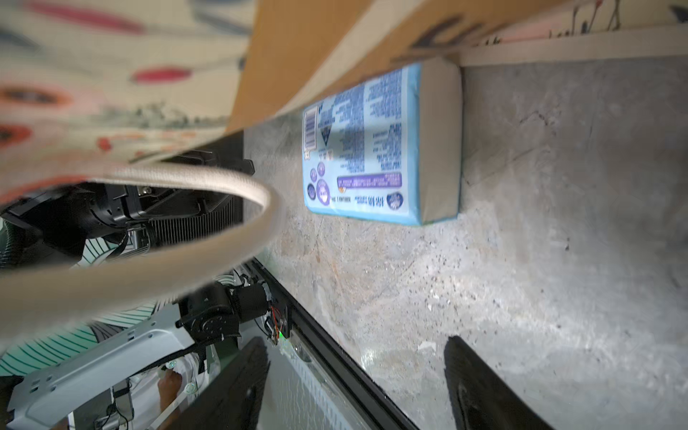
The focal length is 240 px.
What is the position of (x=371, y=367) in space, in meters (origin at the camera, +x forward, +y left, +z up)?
(0.276, -0.025, -0.165)

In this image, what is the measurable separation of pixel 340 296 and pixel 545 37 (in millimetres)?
286

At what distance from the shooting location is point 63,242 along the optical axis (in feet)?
0.826

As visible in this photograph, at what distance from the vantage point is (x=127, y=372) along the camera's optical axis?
371 millimetres

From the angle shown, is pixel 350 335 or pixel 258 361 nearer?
pixel 258 361

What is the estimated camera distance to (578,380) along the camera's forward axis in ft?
0.455

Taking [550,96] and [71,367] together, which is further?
[71,367]

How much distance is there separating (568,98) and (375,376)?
28.5 cm

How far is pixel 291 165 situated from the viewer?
1.250 feet

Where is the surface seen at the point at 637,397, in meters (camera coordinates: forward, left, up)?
(0.122, -0.145, -0.088)

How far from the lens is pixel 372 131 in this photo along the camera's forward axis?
0.530 feet

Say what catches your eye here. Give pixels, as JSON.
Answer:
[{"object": "white looped handle", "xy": [208, 174]}]

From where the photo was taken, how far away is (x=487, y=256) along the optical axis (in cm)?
17.0

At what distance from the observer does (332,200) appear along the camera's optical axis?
0.675 feet

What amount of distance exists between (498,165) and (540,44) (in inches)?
2.57

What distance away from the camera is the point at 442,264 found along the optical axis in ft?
0.647

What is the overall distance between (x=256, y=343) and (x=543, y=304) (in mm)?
164

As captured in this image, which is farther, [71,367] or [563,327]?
[71,367]
